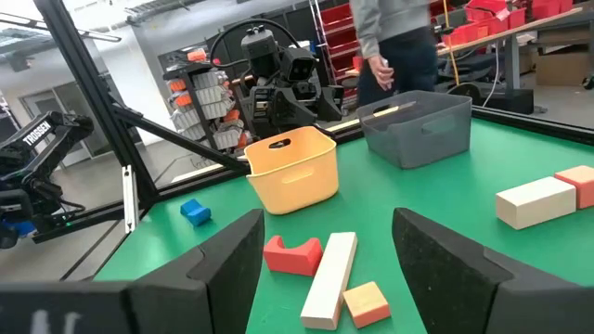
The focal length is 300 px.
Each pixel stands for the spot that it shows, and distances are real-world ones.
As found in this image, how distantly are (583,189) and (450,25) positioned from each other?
8.766ft

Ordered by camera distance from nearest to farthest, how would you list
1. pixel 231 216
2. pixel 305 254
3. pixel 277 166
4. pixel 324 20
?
1. pixel 305 254
2. pixel 231 216
3. pixel 277 166
4. pixel 324 20

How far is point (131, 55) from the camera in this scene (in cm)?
413.3

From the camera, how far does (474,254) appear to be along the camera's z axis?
0.068 meters

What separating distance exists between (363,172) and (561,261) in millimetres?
297

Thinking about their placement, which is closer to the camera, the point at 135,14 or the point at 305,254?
the point at 305,254

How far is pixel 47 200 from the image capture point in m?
0.614

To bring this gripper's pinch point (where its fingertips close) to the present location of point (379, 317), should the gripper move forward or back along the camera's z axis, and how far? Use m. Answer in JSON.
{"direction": "forward", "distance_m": 0.136}

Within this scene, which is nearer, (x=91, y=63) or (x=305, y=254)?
(x=305, y=254)

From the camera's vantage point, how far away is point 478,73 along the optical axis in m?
2.735

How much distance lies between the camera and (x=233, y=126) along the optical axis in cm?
244.0

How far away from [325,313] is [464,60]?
10.263 ft

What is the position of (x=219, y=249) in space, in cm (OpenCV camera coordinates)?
(-1.9, 2.0, 7.2)

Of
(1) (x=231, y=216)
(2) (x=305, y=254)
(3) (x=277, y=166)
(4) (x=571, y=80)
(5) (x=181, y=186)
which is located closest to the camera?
(2) (x=305, y=254)

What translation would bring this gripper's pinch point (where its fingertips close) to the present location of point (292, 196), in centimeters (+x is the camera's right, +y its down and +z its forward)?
(-1.7, 2.3, 32.7)

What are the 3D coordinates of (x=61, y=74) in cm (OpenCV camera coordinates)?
(-309.2, -122.4, 387.1)

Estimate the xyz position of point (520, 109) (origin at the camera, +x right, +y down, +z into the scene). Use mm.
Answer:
(1723, -456, 2285)

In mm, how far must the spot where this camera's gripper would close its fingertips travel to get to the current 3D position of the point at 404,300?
200

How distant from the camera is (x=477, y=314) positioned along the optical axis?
6.1cm

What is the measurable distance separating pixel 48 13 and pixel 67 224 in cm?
42.2

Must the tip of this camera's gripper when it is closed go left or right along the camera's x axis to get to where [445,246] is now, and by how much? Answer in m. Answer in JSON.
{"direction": "right", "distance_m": 0.026}

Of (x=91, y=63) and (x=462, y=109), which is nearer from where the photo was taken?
(x=462, y=109)

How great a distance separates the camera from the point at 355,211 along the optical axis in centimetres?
41.4

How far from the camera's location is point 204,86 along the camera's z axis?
2.212m

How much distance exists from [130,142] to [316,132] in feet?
1.277

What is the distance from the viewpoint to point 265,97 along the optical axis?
48.3cm

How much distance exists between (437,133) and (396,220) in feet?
1.306
